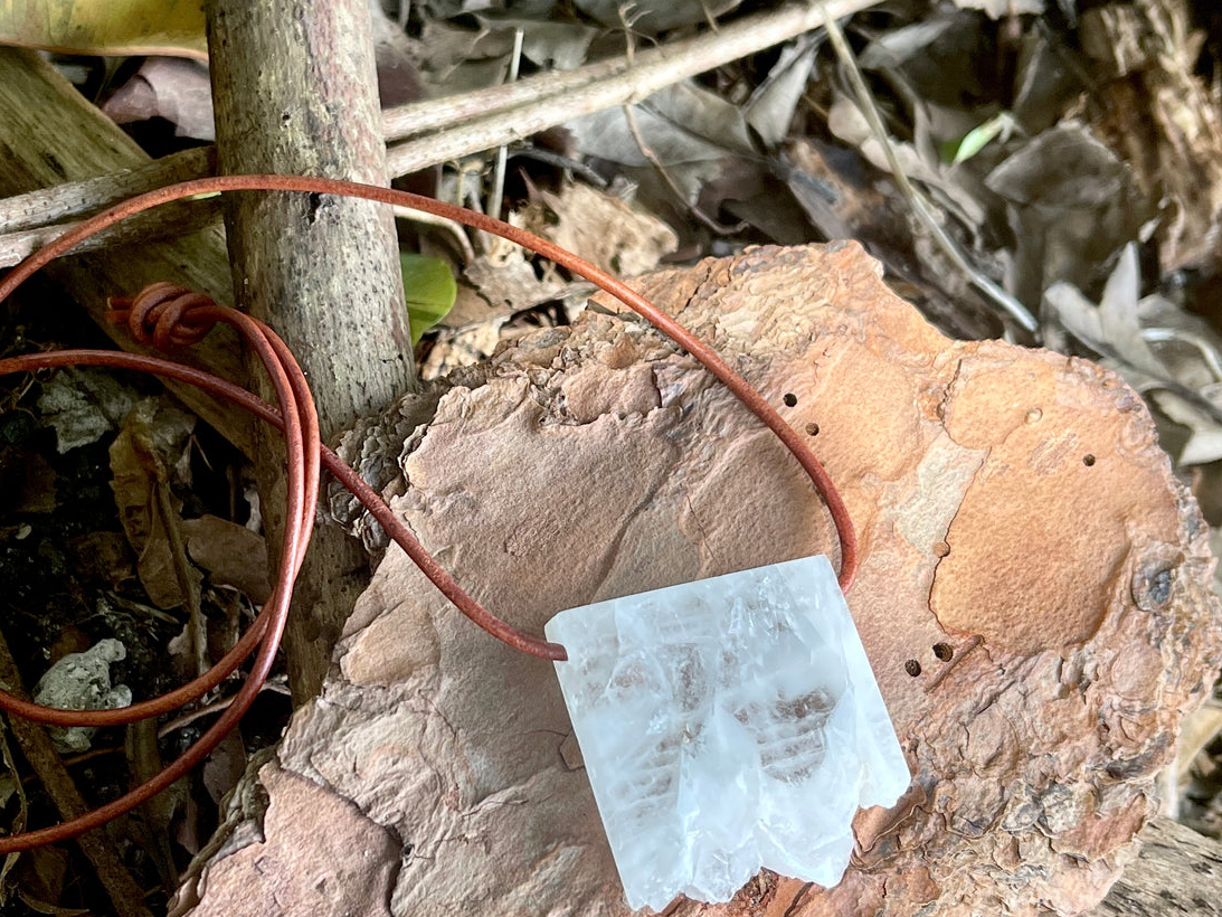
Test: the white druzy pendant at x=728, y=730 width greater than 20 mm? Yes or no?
Yes

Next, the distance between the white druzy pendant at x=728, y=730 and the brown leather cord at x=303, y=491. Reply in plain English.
The direct distance between the white druzy pendant at x=728, y=730 and the brown leather cord at x=303, y=491 works out to 60 mm.

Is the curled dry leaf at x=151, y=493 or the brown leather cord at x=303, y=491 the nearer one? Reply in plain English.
Of the curled dry leaf at x=151, y=493 and the brown leather cord at x=303, y=491, the shallower in depth is the brown leather cord.

